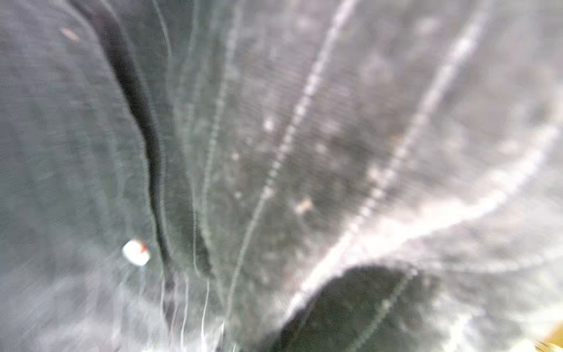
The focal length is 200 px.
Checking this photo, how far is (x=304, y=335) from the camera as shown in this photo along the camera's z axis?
0.192 ft

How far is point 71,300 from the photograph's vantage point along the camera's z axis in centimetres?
9.6

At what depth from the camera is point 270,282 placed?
0.062m

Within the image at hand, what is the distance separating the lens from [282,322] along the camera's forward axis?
0.061 metres
